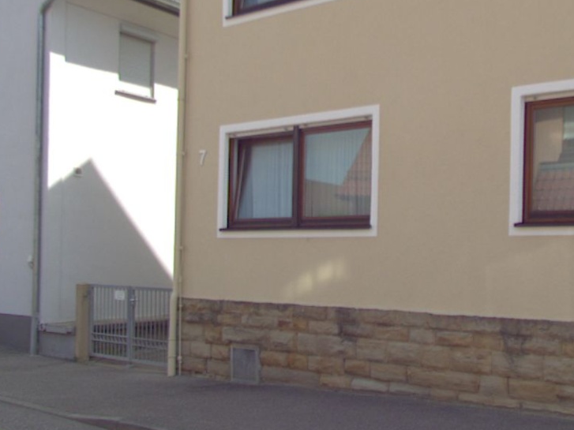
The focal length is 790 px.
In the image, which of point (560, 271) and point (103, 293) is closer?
point (560, 271)

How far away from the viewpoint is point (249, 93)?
10.5 meters

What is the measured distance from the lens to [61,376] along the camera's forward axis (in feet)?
40.1

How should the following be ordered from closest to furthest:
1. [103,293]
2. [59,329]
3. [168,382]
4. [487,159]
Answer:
[487,159] < [168,382] < [103,293] < [59,329]

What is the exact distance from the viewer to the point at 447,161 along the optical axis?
837 cm

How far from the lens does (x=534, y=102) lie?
783 cm

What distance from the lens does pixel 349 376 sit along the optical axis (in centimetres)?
903

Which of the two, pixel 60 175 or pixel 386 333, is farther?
pixel 60 175

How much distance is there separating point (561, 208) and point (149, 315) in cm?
952

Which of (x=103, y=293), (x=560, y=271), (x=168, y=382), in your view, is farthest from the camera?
(x=103, y=293)

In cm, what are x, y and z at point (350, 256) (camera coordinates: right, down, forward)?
(75, 47, 919)

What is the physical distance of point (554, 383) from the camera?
288 inches

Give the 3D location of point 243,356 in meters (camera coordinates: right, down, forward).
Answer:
(-0.55, 1.79, 10.23)

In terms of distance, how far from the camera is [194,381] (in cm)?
1092

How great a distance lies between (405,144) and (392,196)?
577 mm

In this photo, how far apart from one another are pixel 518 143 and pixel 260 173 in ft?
13.3

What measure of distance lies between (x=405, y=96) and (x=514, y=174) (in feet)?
5.41

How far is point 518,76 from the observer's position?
7888 millimetres

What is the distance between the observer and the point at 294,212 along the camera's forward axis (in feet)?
32.7

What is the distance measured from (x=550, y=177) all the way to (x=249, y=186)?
438cm

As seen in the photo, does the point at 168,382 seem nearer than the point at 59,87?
Yes

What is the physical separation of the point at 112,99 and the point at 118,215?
2107 mm

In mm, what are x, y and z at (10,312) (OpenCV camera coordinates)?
(-4866, 1688, 14287)
